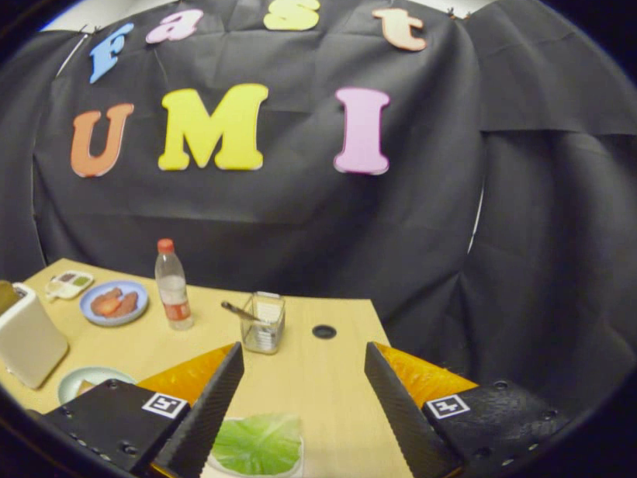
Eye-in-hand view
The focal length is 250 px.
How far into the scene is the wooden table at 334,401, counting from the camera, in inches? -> 13.1 inches or so.
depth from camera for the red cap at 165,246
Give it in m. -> 0.403 metres or so.
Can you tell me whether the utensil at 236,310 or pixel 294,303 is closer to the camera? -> The closer one is the utensil at 236,310.
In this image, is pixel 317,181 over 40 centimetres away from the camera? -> Yep
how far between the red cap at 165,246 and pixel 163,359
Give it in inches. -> About 10.2 inches.
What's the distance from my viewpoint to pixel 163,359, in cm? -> I'd say 35.7 centimetres.
